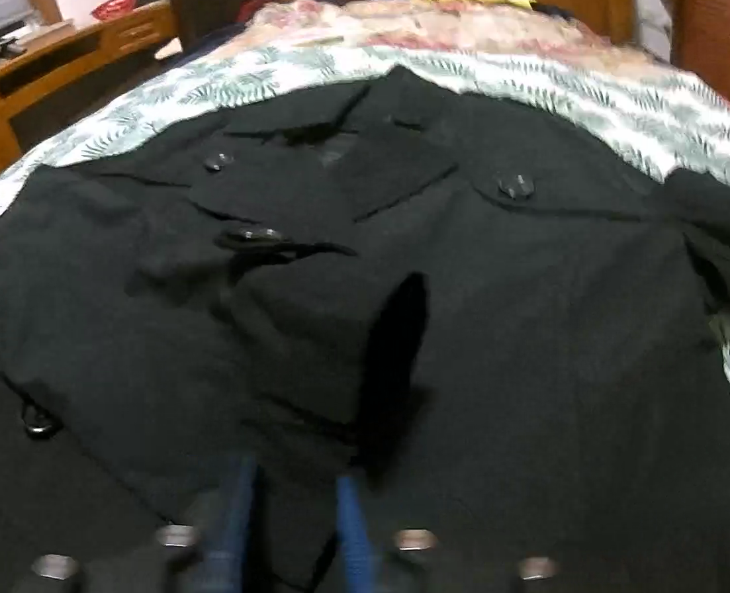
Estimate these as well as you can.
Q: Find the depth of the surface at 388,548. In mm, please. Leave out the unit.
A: 75
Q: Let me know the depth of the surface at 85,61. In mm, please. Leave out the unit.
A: 1031
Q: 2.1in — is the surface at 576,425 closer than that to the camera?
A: No
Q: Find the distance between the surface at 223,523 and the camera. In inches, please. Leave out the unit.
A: 3.0
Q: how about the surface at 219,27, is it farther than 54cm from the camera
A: Yes
